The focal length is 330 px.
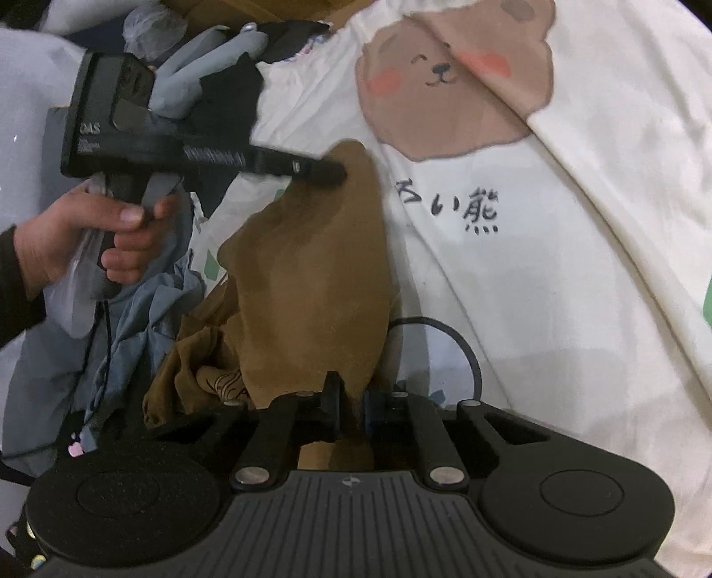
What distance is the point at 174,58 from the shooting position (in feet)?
1.406

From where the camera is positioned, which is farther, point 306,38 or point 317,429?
point 306,38

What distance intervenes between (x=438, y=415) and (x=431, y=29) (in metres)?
0.292

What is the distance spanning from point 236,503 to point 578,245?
14.4cm

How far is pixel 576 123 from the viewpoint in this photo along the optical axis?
4.56 inches

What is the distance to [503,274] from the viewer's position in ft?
0.453

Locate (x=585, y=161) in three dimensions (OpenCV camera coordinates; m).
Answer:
(0.104, -0.063, 0.112)

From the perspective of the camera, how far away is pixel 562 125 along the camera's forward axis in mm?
121

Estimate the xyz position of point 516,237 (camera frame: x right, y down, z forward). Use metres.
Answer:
(0.074, -0.029, 0.136)

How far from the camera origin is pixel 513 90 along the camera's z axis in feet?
0.471

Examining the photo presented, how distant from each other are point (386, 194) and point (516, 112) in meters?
0.096

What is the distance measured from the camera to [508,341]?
0.130 metres

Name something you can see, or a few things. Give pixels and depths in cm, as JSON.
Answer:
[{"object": "bear-print sheet", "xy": [556, 267], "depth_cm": 12.0}]

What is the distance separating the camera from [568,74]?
0.384 ft

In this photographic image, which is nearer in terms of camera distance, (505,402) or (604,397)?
(604,397)

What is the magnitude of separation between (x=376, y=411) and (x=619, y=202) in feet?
0.413

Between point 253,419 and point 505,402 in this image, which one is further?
point 505,402

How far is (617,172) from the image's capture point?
0.100m
